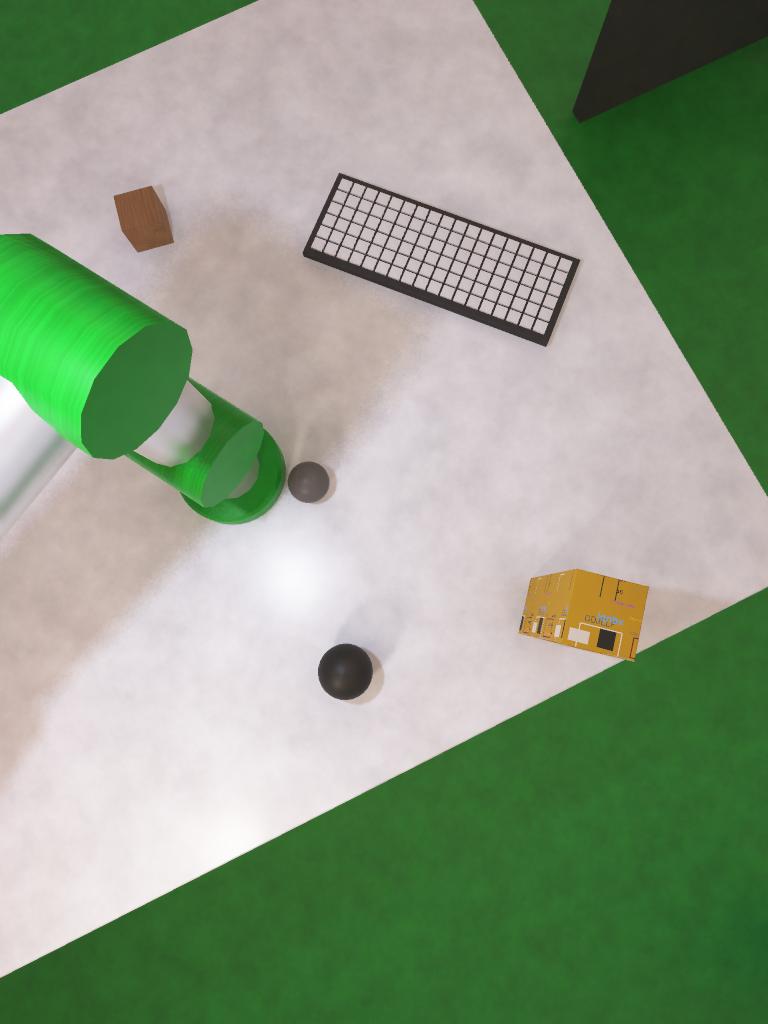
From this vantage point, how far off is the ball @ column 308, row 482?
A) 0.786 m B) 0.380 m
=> A
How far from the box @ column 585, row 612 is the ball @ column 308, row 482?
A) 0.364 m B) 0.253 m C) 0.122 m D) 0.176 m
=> A
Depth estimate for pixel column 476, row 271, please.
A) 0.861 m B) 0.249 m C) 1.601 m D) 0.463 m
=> A
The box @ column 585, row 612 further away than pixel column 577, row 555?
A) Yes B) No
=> B
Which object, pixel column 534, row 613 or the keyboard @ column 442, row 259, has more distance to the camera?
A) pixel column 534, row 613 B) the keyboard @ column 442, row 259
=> B
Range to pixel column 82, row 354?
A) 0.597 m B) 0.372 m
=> B
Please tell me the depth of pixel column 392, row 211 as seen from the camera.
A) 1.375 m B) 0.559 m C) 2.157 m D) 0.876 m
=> D
